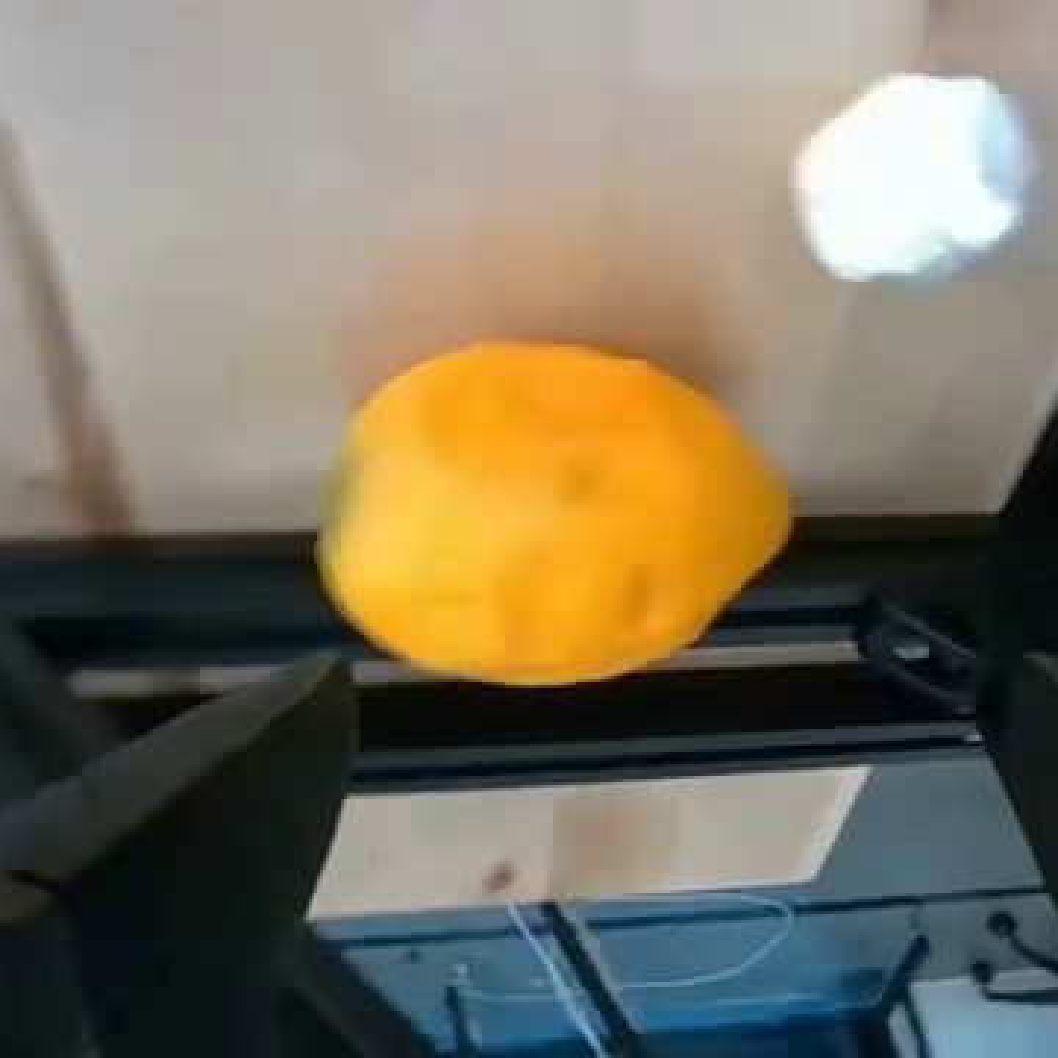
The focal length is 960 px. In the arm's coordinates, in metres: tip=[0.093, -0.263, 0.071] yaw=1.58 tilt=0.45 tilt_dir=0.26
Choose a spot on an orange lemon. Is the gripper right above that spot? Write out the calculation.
Orange lemon: pixel (551, 553)
Spot straight below the gripper: (634, 438)
Gap right in the picture: about -0.014 m
Gap up in the picture: about -0.010 m
Picture right, in the arm's axes = (cos(yaw), sin(yaw)) = (cos(1.58), sin(1.58)) = (-0.009, 1.000)
Picture up, in the arm's axes = (-sin(yaw), cos(yaw)) = (-1.000, -0.009)
Move = gap right * picture right + gap up * picture up = -0.014 * (-0.009, 1.000) + (-0.010) * (-1.000, -0.009) = (0.010, -0.014) m
Goal = tip + move = (0.093, -0.263) + (0.010, -0.014) = (0.103, -0.277) m
Length of the move = sqrt(0.010^2 + (-0.014)^2) = 0.017 m
Lined up (within 0.02 m)? 0.017 < 0.02, so yes
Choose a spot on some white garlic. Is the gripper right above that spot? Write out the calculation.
White garlic: pixel (915, 177)
Spot straight below the gripper: (634, 438)
Gap right in the picture: about 0.042 m
Gap up in the picture: about 0.032 m
Picture right, in the arm's axes = (cos(yaw), sin(yaw)) = (cos(1.58), sin(1.58)) = (-0.009, 1.000)
Picture up, in the arm's axes = (-sin(yaw), cos(yaw)) = (-1.000, -0.009)
Move = gap right * picture right + gap up * picture up = 0.042 * (-0.009, 1.000) + 0.032 * (-1.000, -0.009) = (-0.032, 0.042) m
Goal = tip + move = (0.093, -0.263) + (-0.032, 0.042) = (0.061, -0.221) m
Length of the move = sqrt((-0.032)^2 + 0.042^2) = 0.053 m
Lined up (within 0.02 m)? 0.053 >= 0.02, so no
